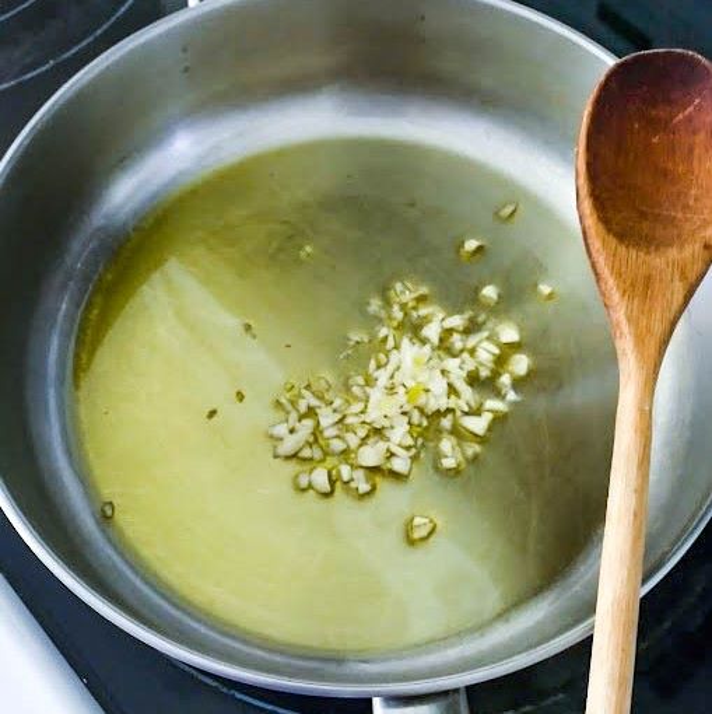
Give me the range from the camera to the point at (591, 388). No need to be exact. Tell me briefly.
The depth is 24 in.

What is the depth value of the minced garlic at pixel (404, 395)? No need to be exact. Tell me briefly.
It's 23 in away.

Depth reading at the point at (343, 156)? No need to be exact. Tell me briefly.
Approximately 26 in.

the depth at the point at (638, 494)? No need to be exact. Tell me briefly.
20 in or so.

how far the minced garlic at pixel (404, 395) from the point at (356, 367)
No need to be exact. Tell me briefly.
It's about 1 in.

